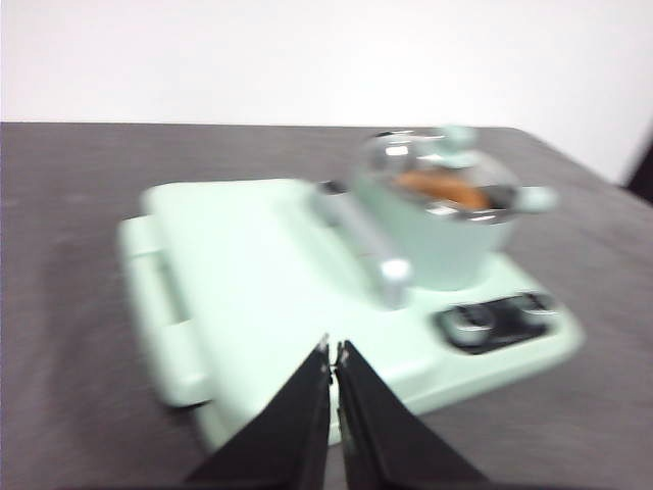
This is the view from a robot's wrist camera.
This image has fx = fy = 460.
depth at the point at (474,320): 383 mm
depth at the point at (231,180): 619 mm
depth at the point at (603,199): 856 mm
